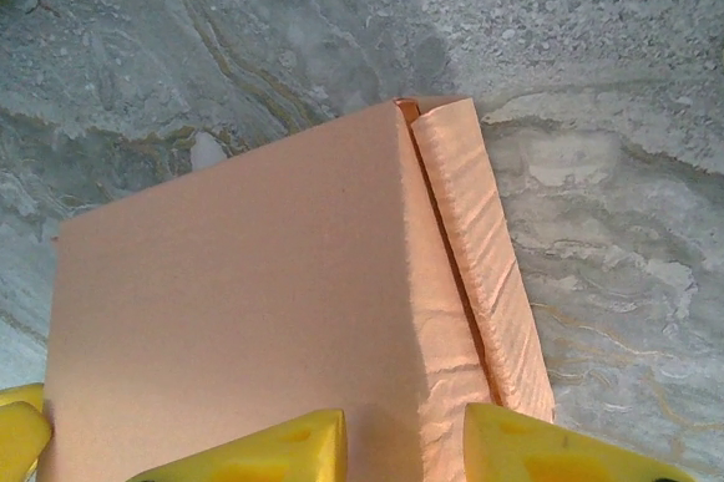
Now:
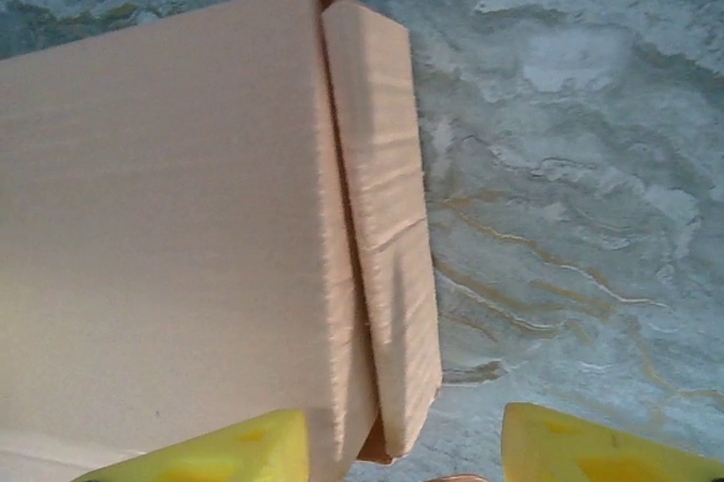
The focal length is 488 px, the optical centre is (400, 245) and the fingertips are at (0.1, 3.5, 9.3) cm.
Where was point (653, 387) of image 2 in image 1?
[671, 423]
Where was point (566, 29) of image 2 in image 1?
[562, 134]
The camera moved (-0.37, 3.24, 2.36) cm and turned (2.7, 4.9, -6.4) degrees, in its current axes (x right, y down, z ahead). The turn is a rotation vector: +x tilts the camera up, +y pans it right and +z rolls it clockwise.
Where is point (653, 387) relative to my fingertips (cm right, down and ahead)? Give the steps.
Same point in image 1: (671, 423)
Lens distortion: small
With the camera's turn undone = (671, 423) rotated by (-2.7, -4.9, 6.4) degrees = (602, 468)
Shift in y = 468 - 387 = 81 px
Pixels from centre = 468 - 245 = 223 px
Depth = (focal length * move down - pixels from centre * move ahead) / shift = (488 * 3.24 - 223 * 2.36) / 81 = (1581.12 - 526.28) / 81 = 1054.84 / 81 = 13.0 cm
Right of the camera = (x - centre x) * depth / focal length = (653 - 400) * 13.0 / 488 = 6.7 cm
Down from the camera = (y - centre y) * depth / focal length = (387 - 245) * 13.0 / 488 = 3.8 cm
From the fingertips = (right, down, depth) - fingertips = (6.7, 3.8, 13.0) - (0.1, 3.5, 9.3) = (6.6, 0.3, 3.7) cm
If I closed now, would that point be between the fingertips? no
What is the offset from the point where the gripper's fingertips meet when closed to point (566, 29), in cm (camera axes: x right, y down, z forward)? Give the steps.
Same point in image 1: (562, 134)
Lens distortion: small
With the camera's turn undone = (562, 134) rotated by (-2.7, -4.9, 6.4) degrees = (525, 176)
Shift in y = 176 - 29 = 147 px
Pixels from centre = 176 - 245 = -69 px
Depth = (focal length * move down - pixels from centre * move ahead) / shift = (488 * 3.24 - (-69) * 2.36) / 147 = (1581.12 - (-162.84)) / 147 = 1743.96 / 147 = 11.9 cm
Right of the camera = (x - centre x) * depth / focal length = (566 - 400) * 11.9 / 488 = 4.0 cm
Down from the camera = (y - centre y) * depth / focal length = (29 - 245) * 11.9 / 488 = -5.3 cm
From the fingertips = (right, down, depth) - fingertips = (4.0, -5.3, 11.9) - (0.1, 3.5, 9.3) = (3.9, -8.8, 2.6) cm
If I closed now, would that point be between the fingertips? no
